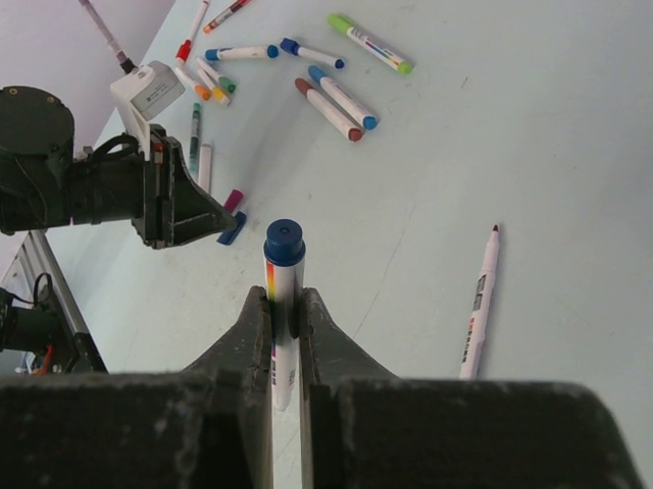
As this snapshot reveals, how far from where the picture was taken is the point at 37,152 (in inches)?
10.23

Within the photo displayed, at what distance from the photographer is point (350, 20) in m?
0.470

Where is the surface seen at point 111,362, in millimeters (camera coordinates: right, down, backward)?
(-274, 150, -536)

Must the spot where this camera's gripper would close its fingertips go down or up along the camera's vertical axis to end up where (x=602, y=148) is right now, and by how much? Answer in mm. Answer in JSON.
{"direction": "up", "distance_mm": 79}

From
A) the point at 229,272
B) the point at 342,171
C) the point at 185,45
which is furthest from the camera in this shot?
the point at 185,45

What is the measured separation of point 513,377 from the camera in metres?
0.280

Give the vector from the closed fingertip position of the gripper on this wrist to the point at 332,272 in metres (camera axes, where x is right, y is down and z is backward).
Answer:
(0.017, 0.006, -0.234)

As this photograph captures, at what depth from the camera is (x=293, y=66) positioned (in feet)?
1.646

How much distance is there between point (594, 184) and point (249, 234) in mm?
303

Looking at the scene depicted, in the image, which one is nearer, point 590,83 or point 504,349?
point 504,349

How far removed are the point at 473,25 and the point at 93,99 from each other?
0.725 meters

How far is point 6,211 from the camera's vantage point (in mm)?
305

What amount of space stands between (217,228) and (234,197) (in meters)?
0.054

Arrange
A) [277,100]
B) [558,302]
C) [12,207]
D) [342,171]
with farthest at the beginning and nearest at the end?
[277,100] > [342,171] > [12,207] > [558,302]

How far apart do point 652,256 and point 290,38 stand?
16.91 inches

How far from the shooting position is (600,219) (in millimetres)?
280

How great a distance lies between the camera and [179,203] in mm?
394

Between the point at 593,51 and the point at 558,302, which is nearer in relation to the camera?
the point at 558,302

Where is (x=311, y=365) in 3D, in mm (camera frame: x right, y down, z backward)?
(-3, 23, -83)

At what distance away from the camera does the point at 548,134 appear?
12.35 inches

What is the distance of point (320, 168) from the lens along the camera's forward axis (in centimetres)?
42.8

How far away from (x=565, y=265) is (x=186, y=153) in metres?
0.470

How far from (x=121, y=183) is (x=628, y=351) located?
36.7cm

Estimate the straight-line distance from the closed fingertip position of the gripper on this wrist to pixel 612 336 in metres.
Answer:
0.208

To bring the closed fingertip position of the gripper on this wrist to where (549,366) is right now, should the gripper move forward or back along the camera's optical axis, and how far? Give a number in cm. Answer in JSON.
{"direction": "forward", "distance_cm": 12.2}

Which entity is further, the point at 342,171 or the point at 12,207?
the point at 342,171

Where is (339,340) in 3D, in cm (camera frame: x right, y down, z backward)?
(0.3, 2.1, -9.7)
